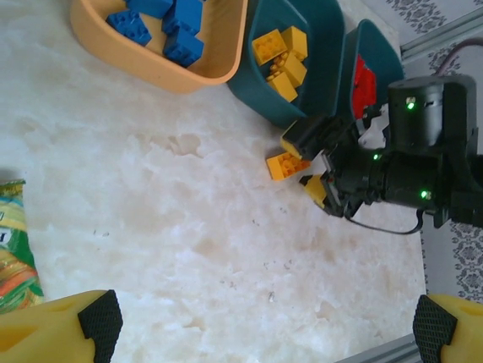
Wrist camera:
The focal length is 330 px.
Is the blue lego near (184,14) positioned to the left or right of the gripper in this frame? left
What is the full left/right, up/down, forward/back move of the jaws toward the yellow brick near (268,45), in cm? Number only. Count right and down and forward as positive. (0.2, -4.7, 42.9)
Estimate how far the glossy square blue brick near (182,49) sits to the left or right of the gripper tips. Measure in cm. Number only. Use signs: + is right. -9.0
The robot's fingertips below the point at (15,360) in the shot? no
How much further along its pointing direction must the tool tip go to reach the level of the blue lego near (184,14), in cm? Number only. 32.9
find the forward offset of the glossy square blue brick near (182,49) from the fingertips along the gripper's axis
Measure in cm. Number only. 31.0
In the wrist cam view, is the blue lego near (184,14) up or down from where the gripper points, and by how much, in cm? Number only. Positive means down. -8.3
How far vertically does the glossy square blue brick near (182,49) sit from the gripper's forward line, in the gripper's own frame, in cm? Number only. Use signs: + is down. -4.9
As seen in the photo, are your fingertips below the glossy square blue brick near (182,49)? yes
